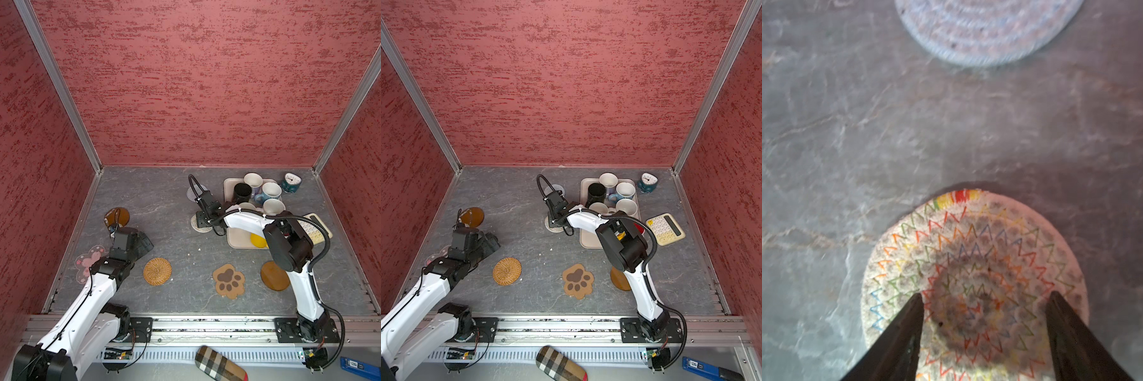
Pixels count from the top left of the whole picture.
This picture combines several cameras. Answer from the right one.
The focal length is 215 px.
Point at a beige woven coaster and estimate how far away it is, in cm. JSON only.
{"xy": [974, 250], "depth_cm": 9.9}
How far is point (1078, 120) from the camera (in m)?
0.10
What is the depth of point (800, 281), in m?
0.12
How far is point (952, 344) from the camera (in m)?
0.10
